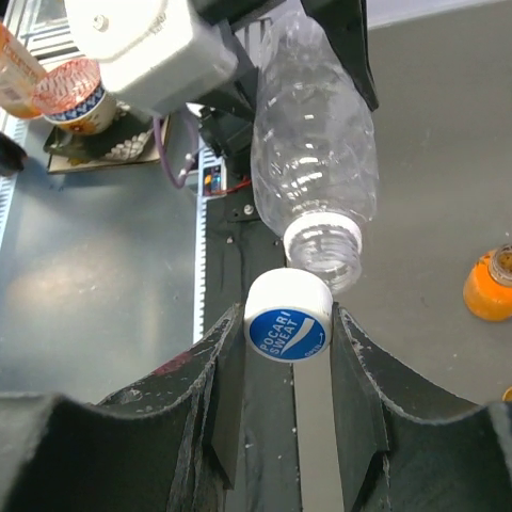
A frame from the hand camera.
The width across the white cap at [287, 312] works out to 1 inch.
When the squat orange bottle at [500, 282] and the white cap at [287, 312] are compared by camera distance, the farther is the squat orange bottle.
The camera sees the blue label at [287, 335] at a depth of 5 inches.
